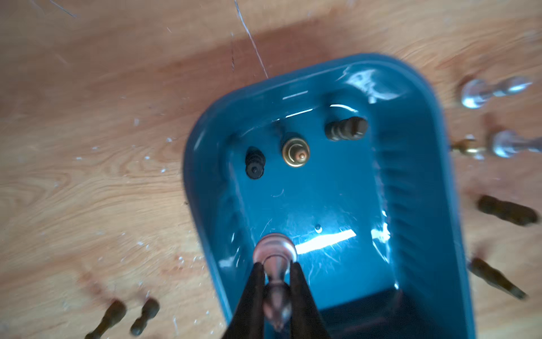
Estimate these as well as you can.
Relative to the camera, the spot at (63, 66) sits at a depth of 17 cm.
